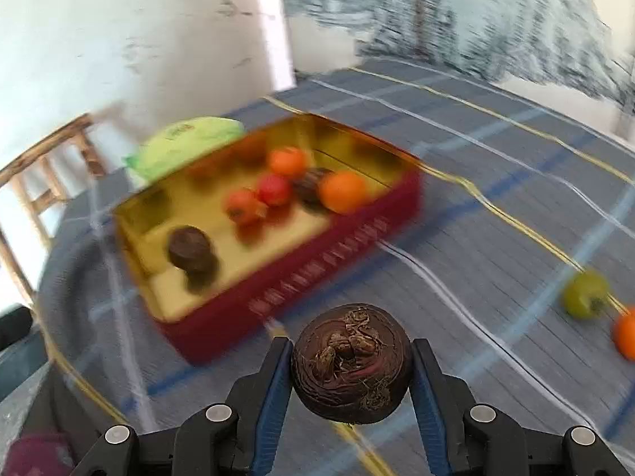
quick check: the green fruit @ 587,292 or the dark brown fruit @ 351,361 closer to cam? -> The dark brown fruit sits closer.
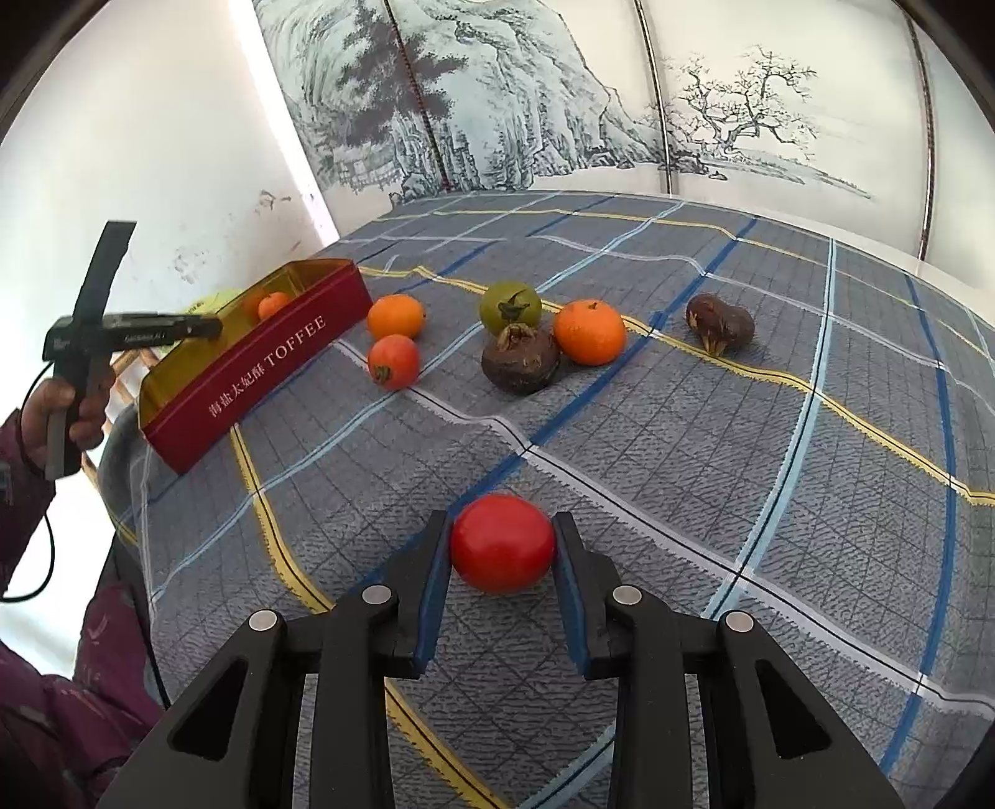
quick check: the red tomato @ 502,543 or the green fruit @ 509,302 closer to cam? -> The red tomato sits closer.
